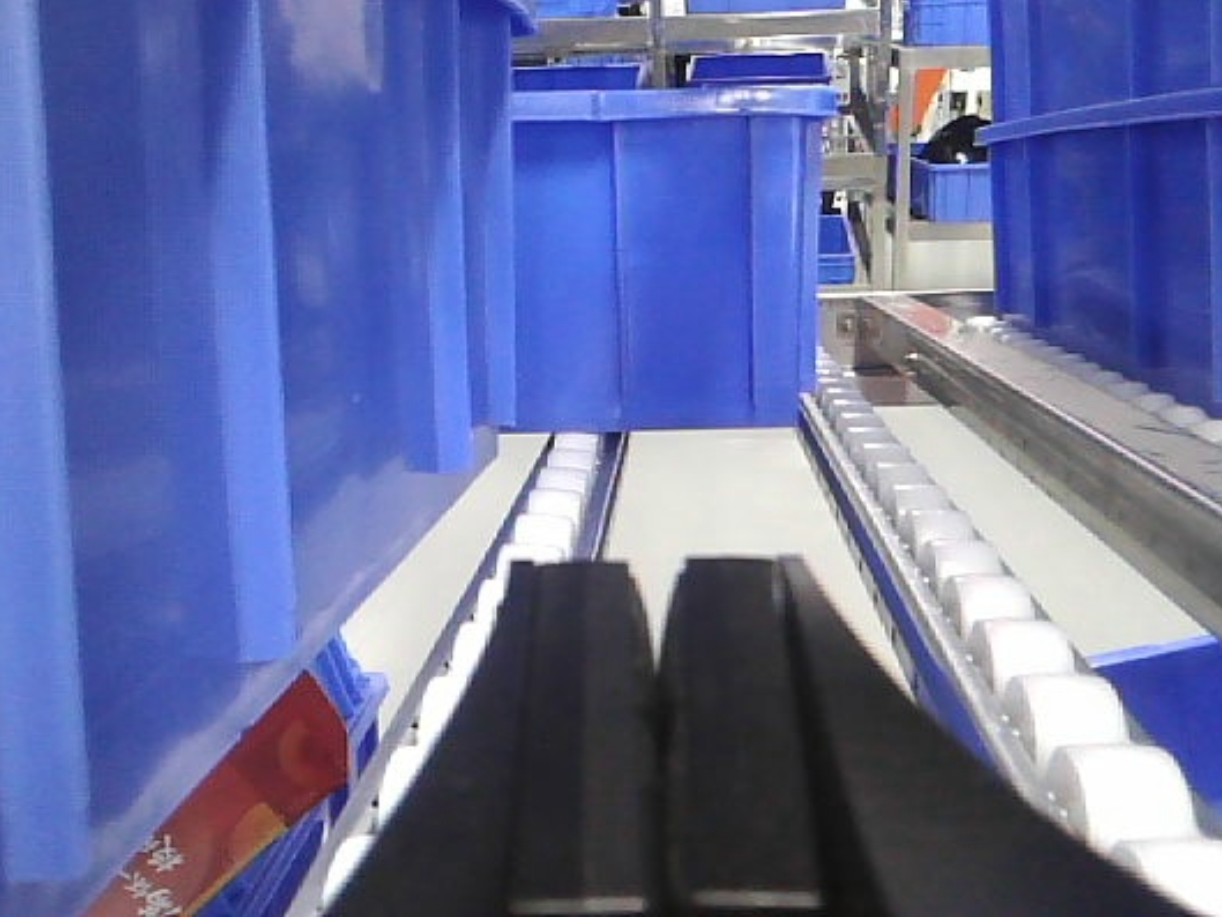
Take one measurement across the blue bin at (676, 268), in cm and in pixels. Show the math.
Physical span ≈ 17.3 cm
Endpoints: (674, 92), (678, 427)
Span in the image = √((678 − 674)² + (427 − 92)²) = 335 px
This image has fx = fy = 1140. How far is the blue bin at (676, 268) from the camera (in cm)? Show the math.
Distance = focal length × physical span ÷ span in the image = 1140 × 17.3 ÷ 335 = 58.9 cm
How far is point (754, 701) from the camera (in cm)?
8.7
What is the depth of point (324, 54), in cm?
27.9
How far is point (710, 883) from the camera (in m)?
0.069
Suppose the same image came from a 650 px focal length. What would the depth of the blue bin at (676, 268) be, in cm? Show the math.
Distance = focal length × physical span ÷ span in the image = 650 × 17.3 ÷ 335 = 33.6 cm
